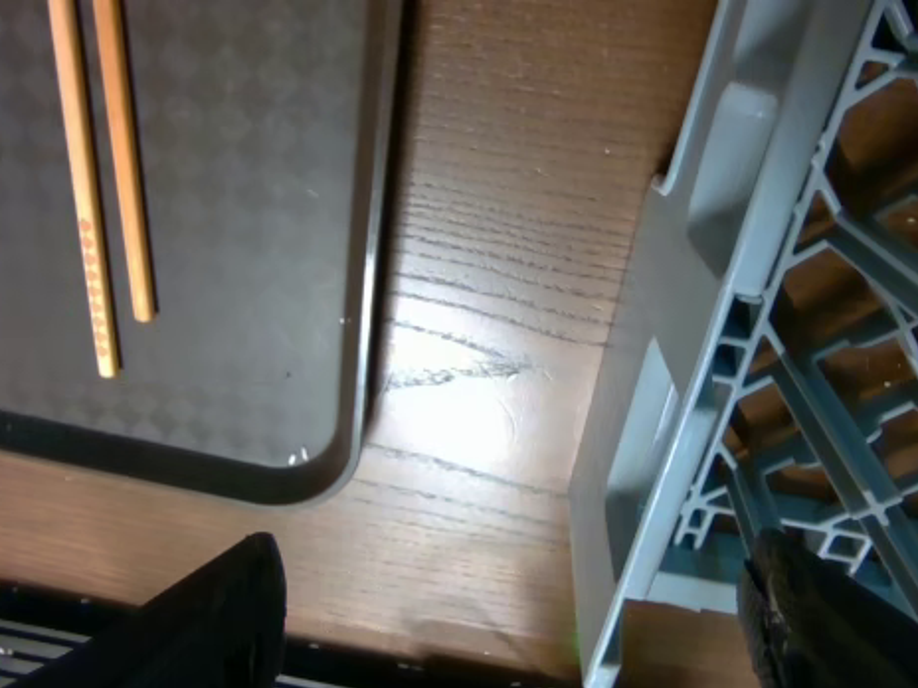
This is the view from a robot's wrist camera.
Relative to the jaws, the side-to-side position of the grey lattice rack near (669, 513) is 4.3 cm to the right.
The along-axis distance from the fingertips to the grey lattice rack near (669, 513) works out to 6.3 cm.
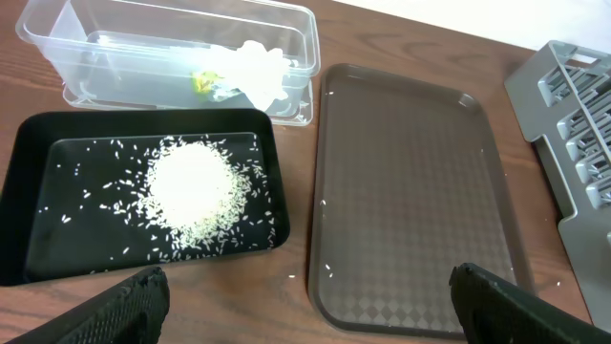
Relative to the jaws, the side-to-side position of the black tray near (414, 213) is 14.6 cm to the right.
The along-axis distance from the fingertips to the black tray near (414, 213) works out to 28.6 cm.
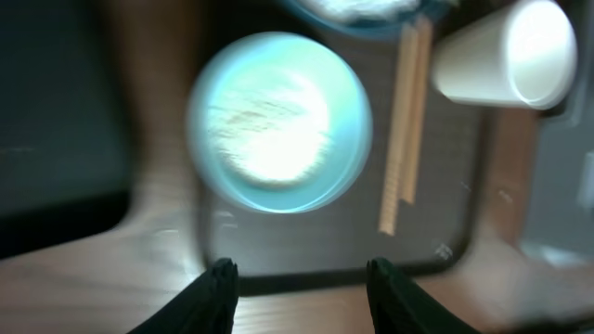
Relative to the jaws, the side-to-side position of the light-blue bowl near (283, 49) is 1.0 cm to the left.
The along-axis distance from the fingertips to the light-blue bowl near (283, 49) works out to 14.9 cm.
